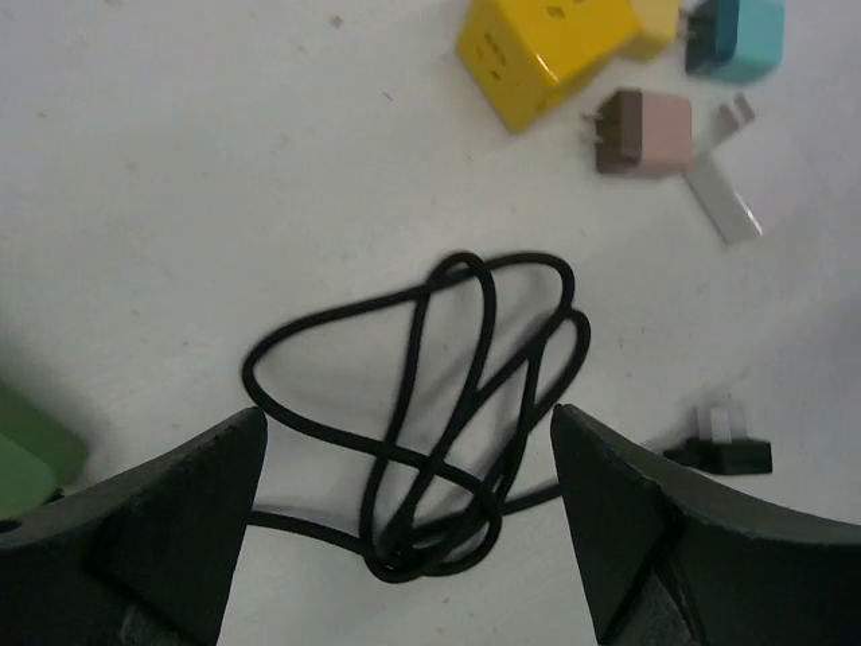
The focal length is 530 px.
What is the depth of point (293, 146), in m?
0.270
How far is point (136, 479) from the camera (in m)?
0.095
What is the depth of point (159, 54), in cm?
26.0
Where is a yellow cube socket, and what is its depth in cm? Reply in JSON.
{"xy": [530, 53], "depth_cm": 23.3}
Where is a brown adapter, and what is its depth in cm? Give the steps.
Location: (643, 128)
Opposite edges: (596, 132), (692, 132)
Size in the image = 692 - 596 = 96 px
True size ≈ 5.1 cm
Distance = focal length · true size / size in the image = 530 · 5.1 / 96 = 28.2 cm
